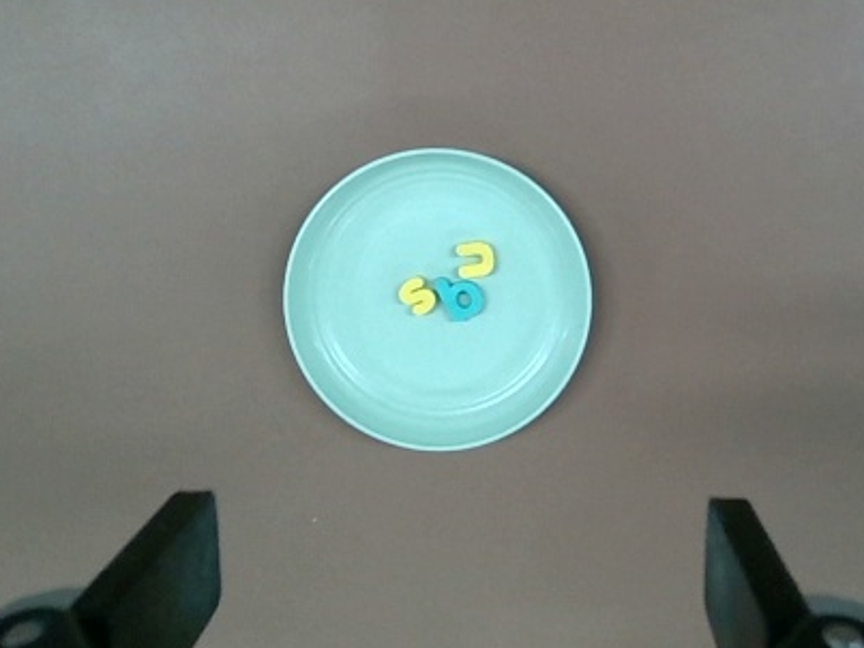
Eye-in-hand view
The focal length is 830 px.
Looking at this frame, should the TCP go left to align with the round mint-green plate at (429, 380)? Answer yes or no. yes
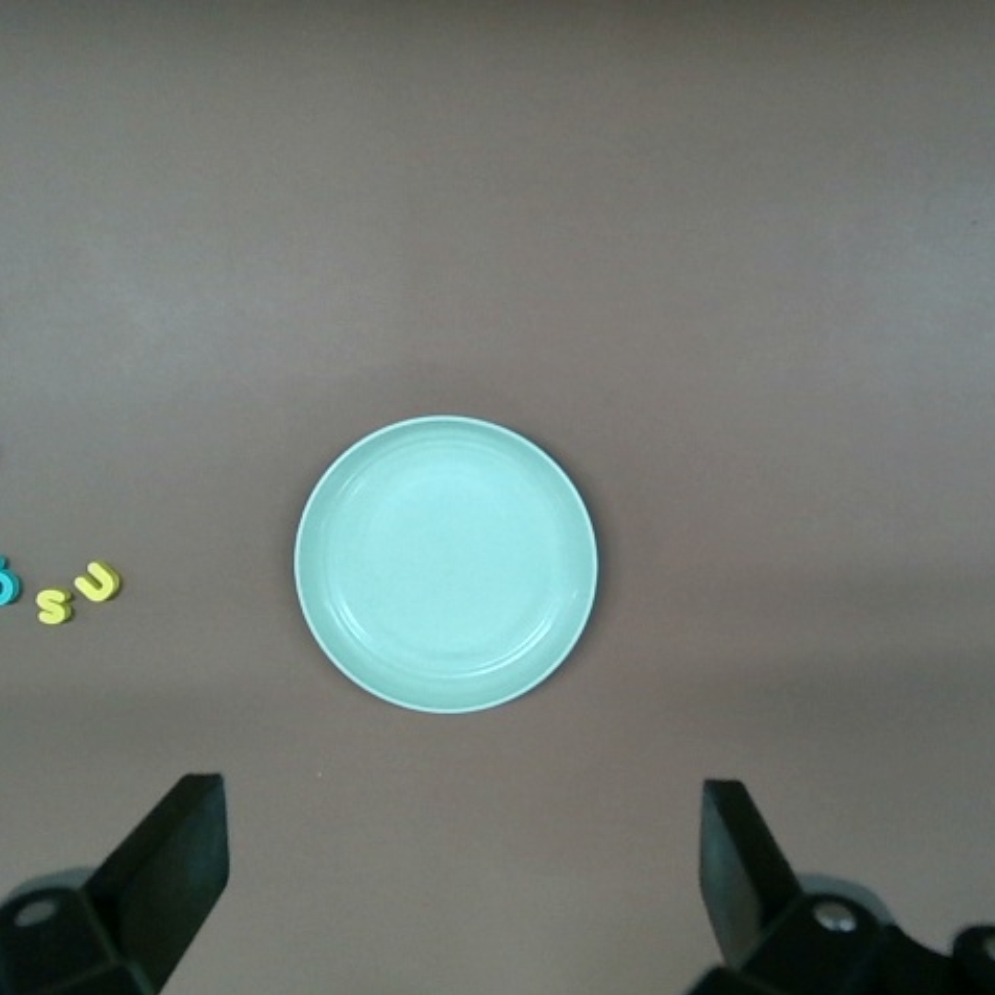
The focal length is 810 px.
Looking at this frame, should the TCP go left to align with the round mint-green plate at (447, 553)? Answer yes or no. yes
